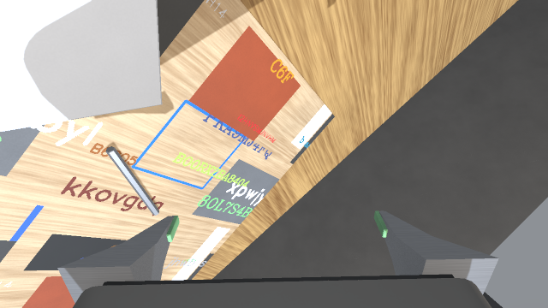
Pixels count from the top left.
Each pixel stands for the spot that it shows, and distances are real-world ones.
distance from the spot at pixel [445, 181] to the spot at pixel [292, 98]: 34.8 centimetres
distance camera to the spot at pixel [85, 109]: 12.8 centimetres
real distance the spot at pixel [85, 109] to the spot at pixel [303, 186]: 25.2 centimetres
